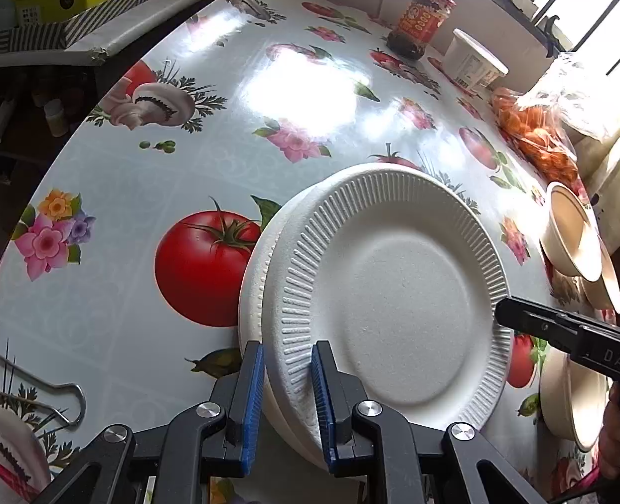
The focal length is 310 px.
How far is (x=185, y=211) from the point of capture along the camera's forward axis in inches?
6.46

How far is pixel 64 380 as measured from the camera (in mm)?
102

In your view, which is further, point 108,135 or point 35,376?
point 108,135

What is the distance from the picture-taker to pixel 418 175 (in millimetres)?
168

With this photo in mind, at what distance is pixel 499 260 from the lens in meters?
0.182

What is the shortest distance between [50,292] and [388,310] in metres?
0.180

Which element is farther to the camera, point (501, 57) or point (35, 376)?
point (501, 57)

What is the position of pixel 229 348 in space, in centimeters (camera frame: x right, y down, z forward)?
(-3.9, 4.7, 14.1)

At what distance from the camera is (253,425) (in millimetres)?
75

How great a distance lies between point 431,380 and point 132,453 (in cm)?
14.8

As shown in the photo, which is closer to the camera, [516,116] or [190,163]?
[190,163]

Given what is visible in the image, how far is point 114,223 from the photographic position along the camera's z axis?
0.479 ft

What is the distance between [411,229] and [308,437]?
126 millimetres

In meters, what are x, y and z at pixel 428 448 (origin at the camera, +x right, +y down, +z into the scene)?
(0.032, 0.050, 0.064)

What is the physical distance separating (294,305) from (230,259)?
0.179 ft

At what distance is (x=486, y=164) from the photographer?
0.325m

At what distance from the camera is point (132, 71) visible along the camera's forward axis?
18.3cm

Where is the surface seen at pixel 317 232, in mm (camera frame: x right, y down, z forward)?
(3, -9, 139)

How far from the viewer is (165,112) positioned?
7.55 inches

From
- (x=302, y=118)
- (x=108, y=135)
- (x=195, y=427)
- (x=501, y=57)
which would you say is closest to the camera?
(x=195, y=427)

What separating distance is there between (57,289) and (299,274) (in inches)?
5.02

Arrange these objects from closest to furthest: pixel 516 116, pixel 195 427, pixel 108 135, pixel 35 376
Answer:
1. pixel 195 427
2. pixel 35 376
3. pixel 108 135
4. pixel 516 116

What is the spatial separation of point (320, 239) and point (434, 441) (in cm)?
9.8
